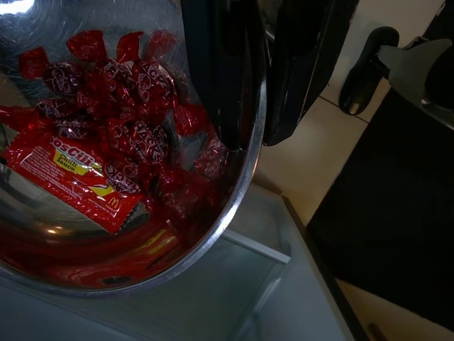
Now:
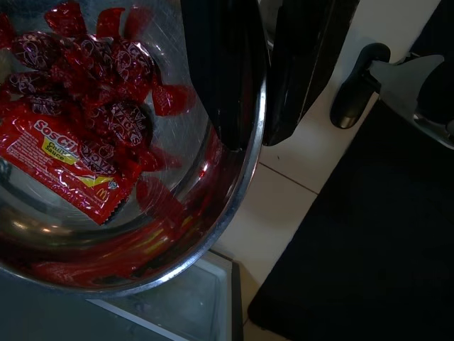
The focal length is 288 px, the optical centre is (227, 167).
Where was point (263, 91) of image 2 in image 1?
moved
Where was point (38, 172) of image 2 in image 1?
moved
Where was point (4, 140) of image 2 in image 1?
moved
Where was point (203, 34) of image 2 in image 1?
on the gripper
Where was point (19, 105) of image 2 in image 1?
moved
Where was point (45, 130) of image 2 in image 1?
moved
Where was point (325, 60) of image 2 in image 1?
on the gripper
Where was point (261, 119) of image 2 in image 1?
moved
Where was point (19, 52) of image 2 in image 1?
moved
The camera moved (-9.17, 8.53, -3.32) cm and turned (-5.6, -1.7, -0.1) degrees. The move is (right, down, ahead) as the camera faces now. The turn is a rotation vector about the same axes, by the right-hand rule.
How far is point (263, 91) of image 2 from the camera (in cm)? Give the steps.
In image 1: it moved, so can't triangulate
Estimated depth ≈ 7.8 cm
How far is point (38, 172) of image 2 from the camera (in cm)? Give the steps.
In image 1: it moved, so can't triangulate
Estimated depth ≈ 15.2 cm
